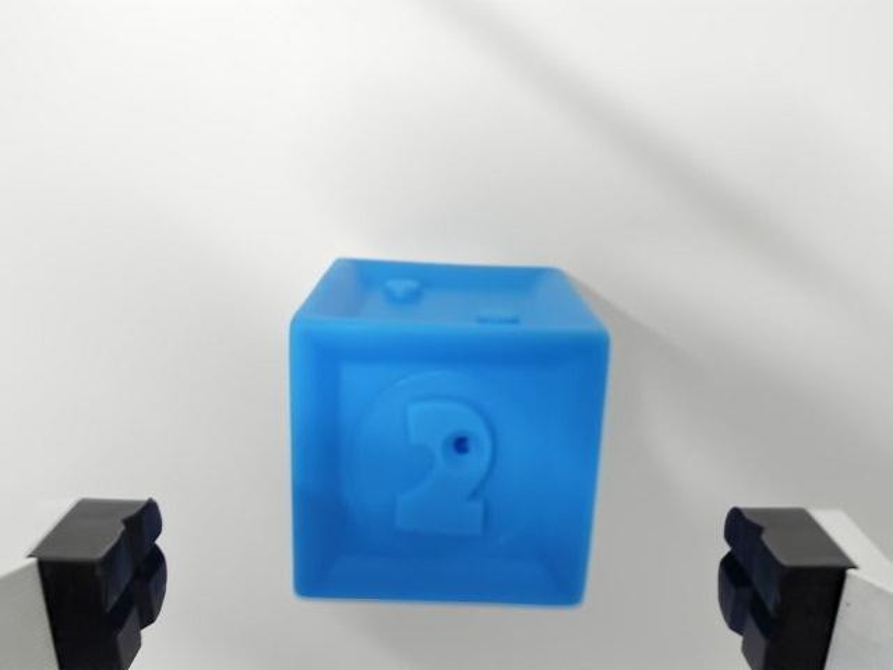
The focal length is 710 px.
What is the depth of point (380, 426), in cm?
12.1
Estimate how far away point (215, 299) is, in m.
0.168
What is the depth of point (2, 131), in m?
0.157
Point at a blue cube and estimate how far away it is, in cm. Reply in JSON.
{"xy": [448, 383], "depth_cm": 11.9}
